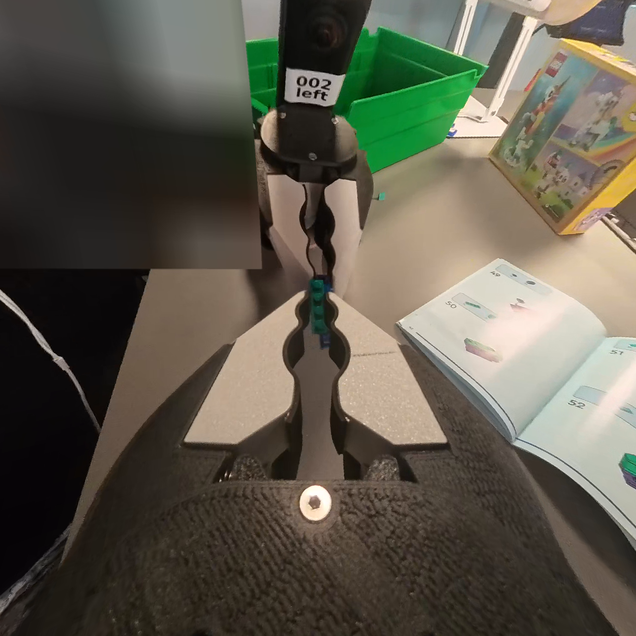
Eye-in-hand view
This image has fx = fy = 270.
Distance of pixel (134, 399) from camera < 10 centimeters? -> no
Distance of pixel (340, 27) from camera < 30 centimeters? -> yes
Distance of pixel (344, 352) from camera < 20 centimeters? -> yes
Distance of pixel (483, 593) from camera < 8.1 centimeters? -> yes
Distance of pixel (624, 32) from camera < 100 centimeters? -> no
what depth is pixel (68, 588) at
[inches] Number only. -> 1.7
